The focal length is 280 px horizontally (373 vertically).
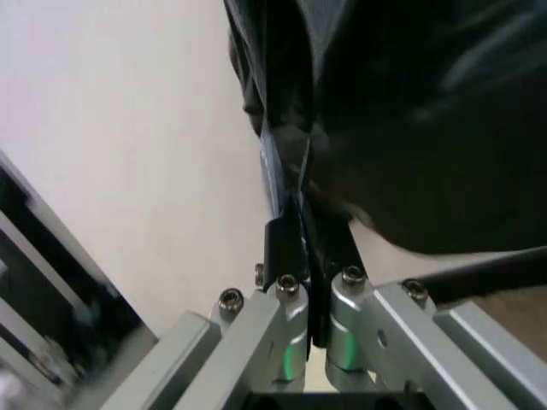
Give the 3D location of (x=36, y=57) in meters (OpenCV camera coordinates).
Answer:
(-0.410, -0.198, 0.484)

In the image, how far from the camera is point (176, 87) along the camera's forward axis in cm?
43.9

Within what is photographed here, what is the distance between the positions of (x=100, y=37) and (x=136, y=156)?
160mm

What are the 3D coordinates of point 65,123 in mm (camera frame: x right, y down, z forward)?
(-398, -124, 537)

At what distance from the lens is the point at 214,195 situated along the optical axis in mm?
521

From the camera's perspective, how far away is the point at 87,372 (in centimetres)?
97.1

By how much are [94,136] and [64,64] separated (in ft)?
0.333

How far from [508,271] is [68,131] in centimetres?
80.3

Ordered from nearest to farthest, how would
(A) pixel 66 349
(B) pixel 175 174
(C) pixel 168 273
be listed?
(B) pixel 175 174 → (C) pixel 168 273 → (A) pixel 66 349

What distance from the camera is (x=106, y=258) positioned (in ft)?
2.340

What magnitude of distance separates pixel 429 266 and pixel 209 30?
1.481 feet

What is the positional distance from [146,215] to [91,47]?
258 mm

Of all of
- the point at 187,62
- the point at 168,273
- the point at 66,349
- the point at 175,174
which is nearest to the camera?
the point at 187,62

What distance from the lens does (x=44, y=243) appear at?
3.310 ft

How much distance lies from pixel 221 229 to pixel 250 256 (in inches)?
2.87

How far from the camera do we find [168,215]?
579 mm

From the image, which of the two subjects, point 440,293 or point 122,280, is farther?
point 122,280

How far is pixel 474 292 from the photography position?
460 millimetres

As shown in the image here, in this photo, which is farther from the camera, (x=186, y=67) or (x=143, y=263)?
(x=143, y=263)

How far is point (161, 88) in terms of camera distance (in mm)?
447

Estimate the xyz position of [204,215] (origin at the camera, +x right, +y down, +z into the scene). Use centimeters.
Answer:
(-13.0, 1.1, 55.2)

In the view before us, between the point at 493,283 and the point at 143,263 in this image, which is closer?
the point at 493,283

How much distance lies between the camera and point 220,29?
1.251 feet
